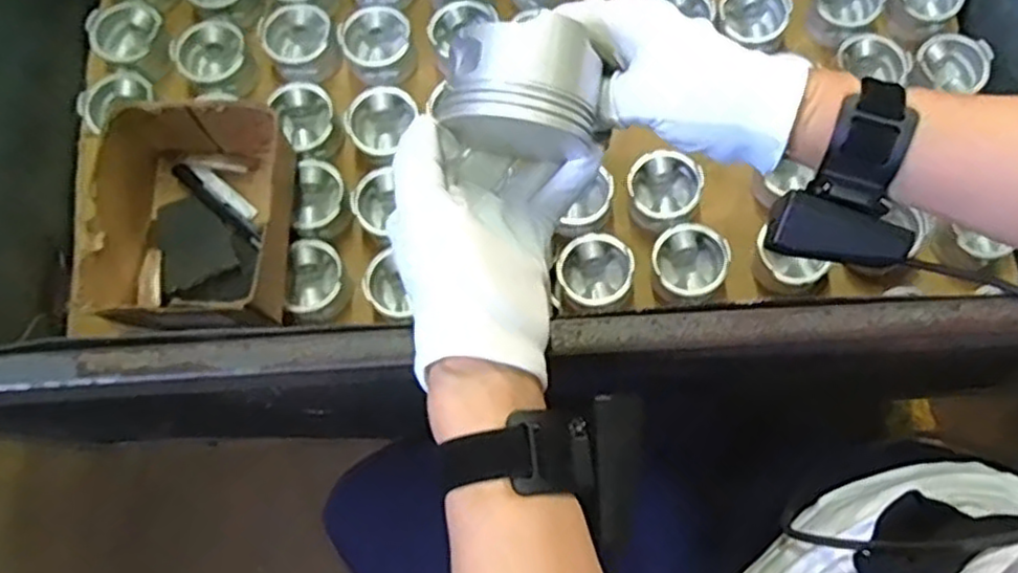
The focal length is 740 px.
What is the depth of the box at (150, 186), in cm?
74.4
